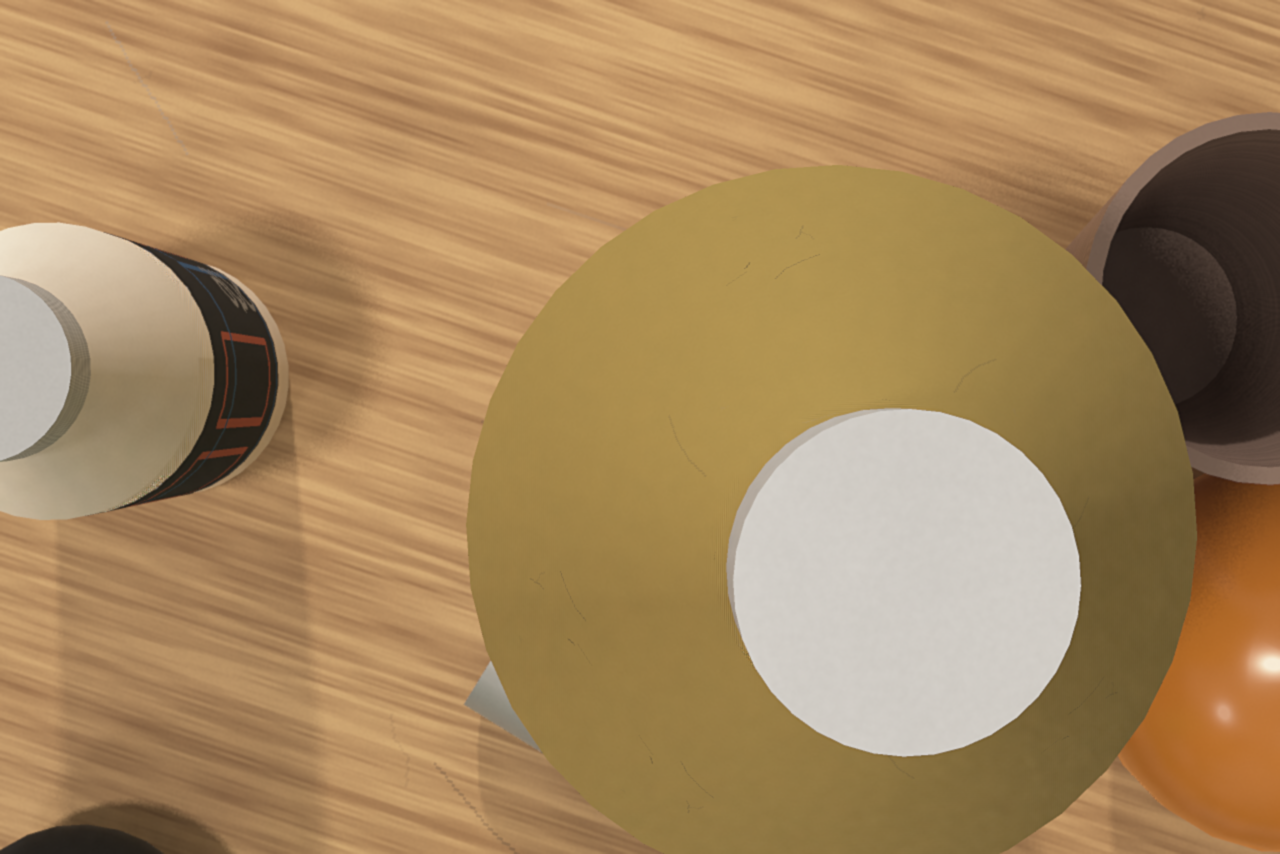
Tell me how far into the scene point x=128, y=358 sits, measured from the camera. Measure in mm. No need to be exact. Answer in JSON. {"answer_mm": 387}
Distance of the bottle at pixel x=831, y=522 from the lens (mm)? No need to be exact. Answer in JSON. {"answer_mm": 199}
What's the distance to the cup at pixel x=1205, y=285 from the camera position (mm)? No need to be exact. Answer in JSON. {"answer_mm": 505}
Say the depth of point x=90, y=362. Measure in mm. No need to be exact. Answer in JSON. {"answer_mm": 373}
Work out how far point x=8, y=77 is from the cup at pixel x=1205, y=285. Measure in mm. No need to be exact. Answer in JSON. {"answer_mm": 267}
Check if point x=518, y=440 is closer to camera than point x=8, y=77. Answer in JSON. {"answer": true}
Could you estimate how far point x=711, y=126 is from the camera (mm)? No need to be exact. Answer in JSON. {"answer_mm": 509}
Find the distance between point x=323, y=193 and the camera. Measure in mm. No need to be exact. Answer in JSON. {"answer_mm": 509}
